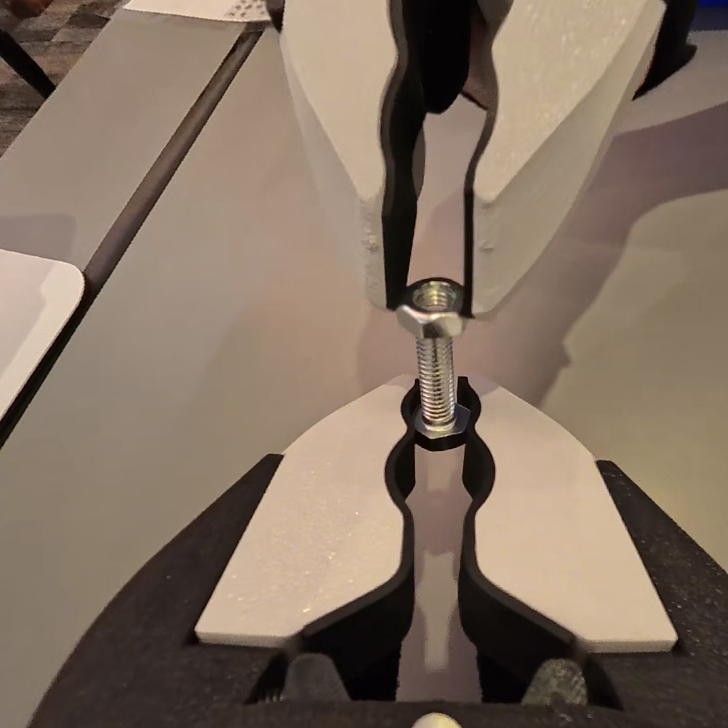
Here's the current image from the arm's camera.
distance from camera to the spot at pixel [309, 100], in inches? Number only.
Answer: 3.8
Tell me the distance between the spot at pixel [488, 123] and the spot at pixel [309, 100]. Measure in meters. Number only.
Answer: 0.034
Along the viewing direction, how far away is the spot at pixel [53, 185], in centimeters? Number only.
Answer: 41.0
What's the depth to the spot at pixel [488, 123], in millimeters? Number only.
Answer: 83
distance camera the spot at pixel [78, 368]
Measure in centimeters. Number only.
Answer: 30.9
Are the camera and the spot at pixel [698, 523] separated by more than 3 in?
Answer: Yes
